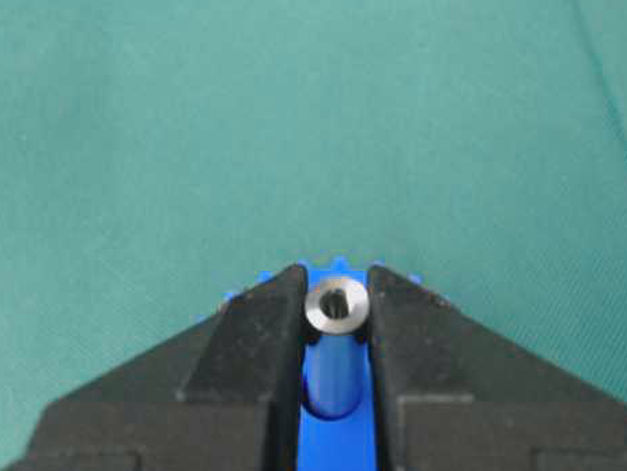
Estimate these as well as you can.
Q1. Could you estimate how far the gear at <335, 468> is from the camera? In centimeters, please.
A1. Approx. 17.8cm

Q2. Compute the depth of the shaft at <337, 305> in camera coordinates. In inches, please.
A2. Approx. 5.8in

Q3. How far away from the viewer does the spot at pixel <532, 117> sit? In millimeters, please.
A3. Approx. 271mm

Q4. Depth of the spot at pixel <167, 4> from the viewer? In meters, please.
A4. Approx. 0.302m

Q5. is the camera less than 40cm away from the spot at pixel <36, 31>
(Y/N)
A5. Y

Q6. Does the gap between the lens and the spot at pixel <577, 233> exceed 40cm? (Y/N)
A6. N

